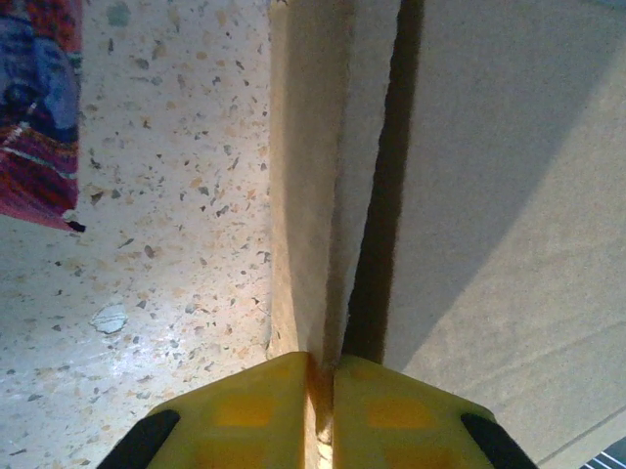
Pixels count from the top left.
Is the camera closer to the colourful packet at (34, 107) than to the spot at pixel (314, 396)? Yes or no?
Yes
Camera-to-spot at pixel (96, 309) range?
3.7 in
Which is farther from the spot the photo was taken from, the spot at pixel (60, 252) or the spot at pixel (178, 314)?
The spot at pixel (178, 314)
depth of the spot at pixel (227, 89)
3.9 in
